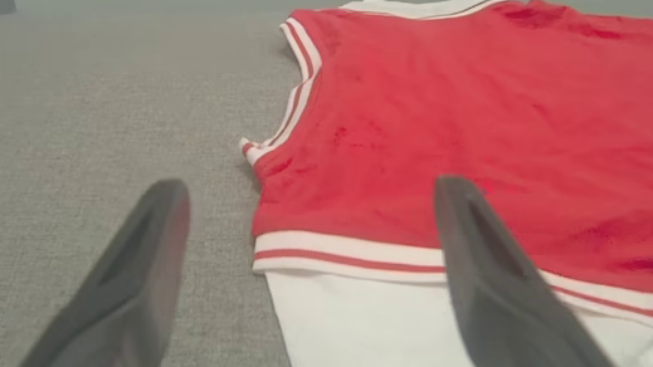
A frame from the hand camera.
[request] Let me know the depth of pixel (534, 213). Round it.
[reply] 26 centimetres
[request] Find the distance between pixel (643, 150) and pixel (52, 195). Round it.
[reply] 28 centimetres
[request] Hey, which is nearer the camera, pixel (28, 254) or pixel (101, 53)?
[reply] pixel (28, 254)
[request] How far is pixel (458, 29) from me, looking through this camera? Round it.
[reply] 43 centimetres
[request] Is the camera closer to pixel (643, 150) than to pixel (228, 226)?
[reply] no
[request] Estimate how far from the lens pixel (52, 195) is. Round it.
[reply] 28 centimetres
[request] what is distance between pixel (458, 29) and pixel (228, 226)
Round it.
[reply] 25 centimetres
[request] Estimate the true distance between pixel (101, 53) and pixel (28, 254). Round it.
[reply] 20 centimetres
